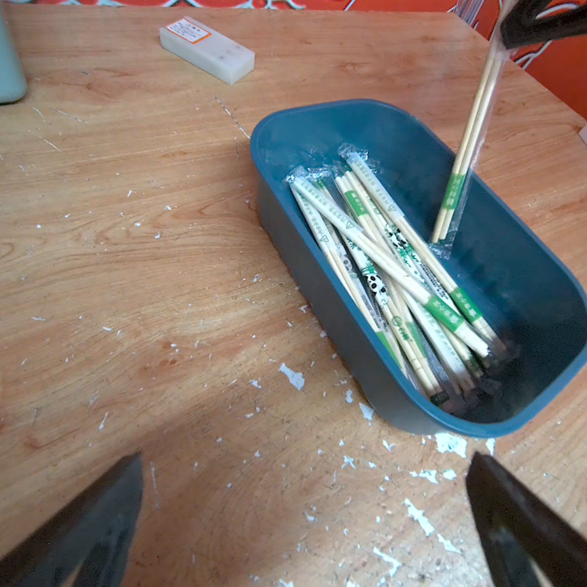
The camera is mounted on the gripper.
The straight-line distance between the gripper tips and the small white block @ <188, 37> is 43.1 centimeters.
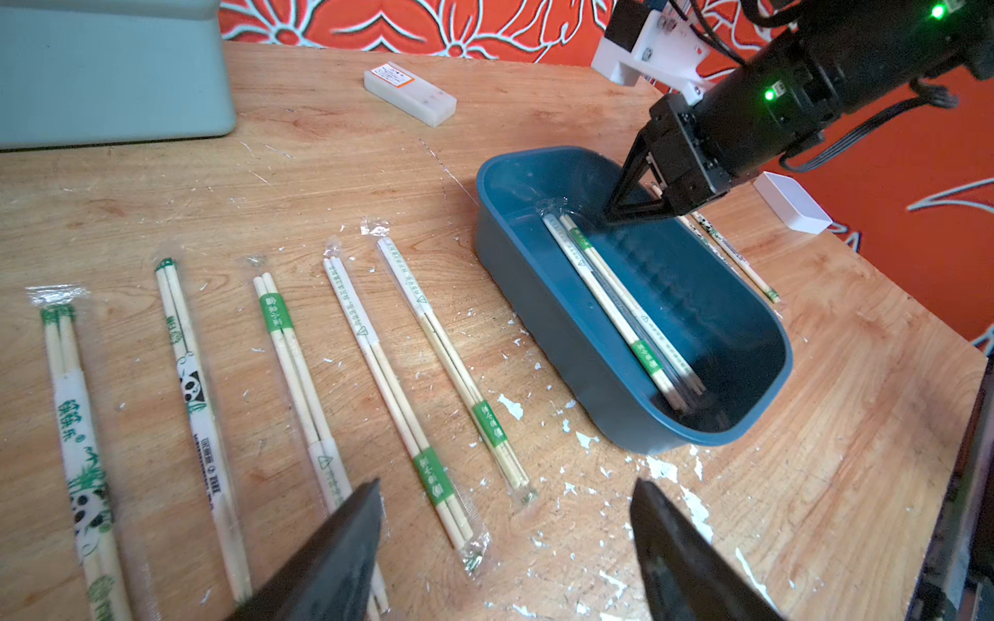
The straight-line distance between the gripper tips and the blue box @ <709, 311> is 27.4 centimeters.
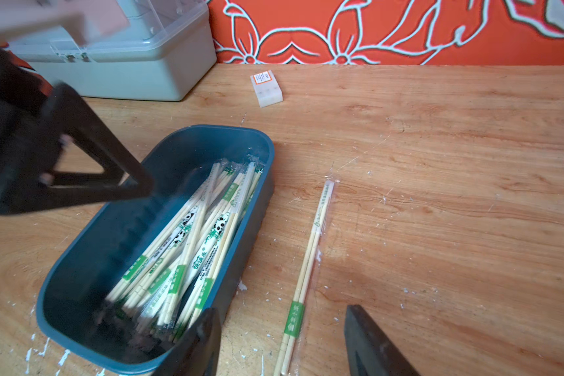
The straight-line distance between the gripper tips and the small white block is 41.0 centimeters.
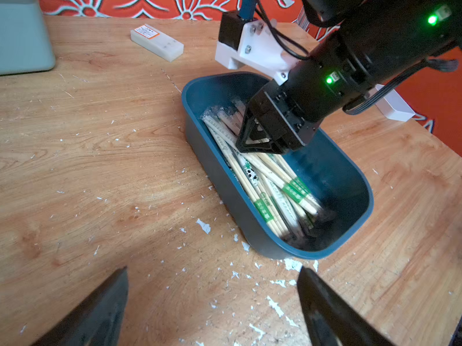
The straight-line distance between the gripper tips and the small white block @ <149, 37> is 42.8 centimeters.
